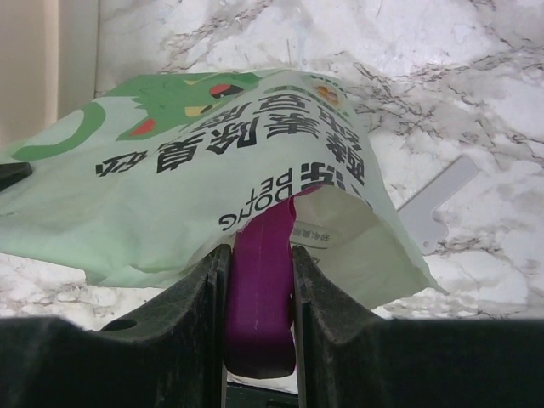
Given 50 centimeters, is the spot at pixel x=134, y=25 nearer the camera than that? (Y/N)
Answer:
Y
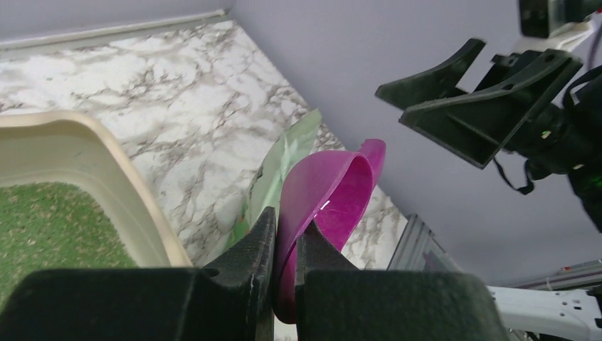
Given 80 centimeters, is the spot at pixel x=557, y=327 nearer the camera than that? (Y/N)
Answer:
Y
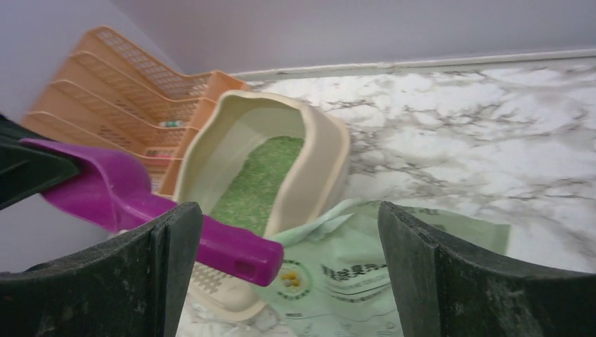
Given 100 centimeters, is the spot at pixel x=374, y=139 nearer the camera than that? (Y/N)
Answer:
Y
